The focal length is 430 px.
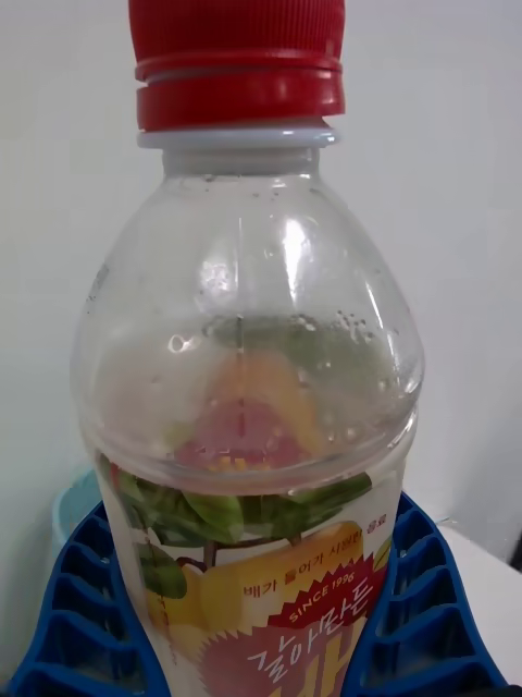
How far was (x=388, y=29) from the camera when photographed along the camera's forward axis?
40.9 centimetres

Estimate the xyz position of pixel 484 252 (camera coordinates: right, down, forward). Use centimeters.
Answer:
(34.8, -15.2, 65.7)

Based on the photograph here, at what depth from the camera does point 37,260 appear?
296mm

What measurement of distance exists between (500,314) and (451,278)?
19.7 cm

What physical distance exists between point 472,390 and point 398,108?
52.8 cm

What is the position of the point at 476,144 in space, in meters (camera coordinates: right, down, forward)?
(0.283, -0.269, 0.552)

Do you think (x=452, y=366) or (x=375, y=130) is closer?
(x=375, y=130)

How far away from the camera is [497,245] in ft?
2.202

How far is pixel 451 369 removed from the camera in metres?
0.712

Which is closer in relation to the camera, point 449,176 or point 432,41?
point 432,41

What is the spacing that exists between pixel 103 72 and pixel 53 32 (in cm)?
3.3

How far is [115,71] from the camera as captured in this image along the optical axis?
28.6cm

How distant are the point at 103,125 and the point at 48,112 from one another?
0.115 ft

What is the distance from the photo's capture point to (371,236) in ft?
1.623

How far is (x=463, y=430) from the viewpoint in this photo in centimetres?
81.6

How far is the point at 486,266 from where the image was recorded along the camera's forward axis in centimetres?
67.5

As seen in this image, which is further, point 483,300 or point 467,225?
point 483,300

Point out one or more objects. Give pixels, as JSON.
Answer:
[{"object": "bottle", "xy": [251, 436]}]
